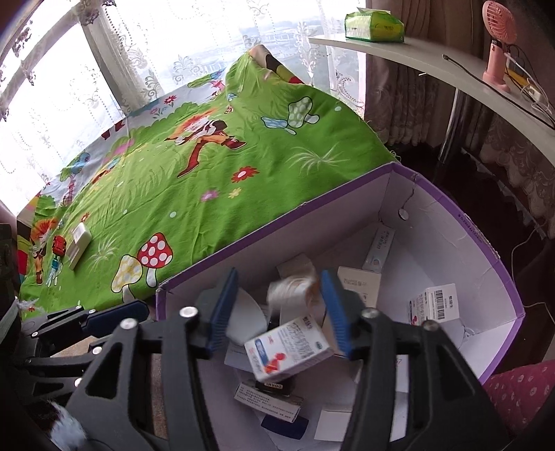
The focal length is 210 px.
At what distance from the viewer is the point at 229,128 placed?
36.1cm

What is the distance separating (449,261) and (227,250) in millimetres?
251

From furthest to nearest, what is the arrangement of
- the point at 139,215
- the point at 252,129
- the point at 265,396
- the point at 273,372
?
the point at 252,129 → the point at 139,215 → the point at 265,396 → the point at 273,372

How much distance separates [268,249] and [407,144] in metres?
1.108

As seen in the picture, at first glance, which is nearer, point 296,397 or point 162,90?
point 296,397

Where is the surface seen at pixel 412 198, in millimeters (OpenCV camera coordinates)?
(157, -21, 221)

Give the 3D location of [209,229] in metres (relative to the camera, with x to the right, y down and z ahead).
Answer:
(-0.077, 0.015, 0.220)

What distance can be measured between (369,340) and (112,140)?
0.788 m

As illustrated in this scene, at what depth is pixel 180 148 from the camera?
36.4cm

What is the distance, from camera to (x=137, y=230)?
0.251m

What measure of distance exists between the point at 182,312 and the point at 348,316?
0.216 ft

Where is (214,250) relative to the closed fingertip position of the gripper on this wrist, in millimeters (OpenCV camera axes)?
(-67, -3, 73)

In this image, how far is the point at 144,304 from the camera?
5.21 inches

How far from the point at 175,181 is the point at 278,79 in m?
0.238

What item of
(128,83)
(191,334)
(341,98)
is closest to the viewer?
(191,334)

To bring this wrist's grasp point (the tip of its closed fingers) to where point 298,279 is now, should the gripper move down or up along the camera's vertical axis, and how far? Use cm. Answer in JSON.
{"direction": "down", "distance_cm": 2.9}

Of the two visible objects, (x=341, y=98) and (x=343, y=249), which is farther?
(x=341, y=98)

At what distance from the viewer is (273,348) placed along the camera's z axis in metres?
0.158

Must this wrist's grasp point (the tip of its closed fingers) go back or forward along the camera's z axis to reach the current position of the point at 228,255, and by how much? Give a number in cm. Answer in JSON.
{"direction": "forward", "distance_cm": 6.9}

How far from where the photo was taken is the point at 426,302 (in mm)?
165

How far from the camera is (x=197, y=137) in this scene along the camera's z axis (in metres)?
0.366

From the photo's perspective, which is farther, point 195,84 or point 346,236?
point 195,84

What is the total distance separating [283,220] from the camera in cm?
20.3

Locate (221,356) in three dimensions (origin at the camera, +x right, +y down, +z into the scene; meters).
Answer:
(-0.069, 0.165, 0.204)

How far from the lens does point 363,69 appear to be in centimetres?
67.5

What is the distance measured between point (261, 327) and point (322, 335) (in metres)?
0.086

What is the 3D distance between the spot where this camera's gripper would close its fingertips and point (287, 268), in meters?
0.115
